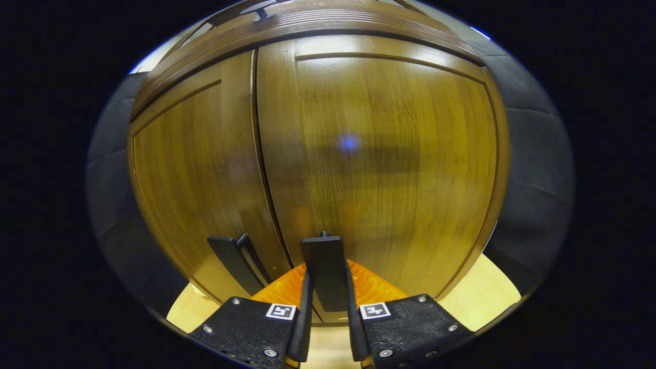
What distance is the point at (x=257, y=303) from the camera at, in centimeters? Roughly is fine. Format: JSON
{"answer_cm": 7}
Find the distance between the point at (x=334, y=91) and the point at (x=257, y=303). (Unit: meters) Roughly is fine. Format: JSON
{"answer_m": 0.17}
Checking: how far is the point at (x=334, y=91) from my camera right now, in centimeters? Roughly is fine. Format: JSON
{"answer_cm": 10}
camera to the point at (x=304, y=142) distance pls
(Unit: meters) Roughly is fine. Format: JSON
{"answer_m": 0.12}
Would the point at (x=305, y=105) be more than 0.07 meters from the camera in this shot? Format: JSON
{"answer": true}
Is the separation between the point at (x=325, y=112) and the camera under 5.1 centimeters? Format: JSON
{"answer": false}
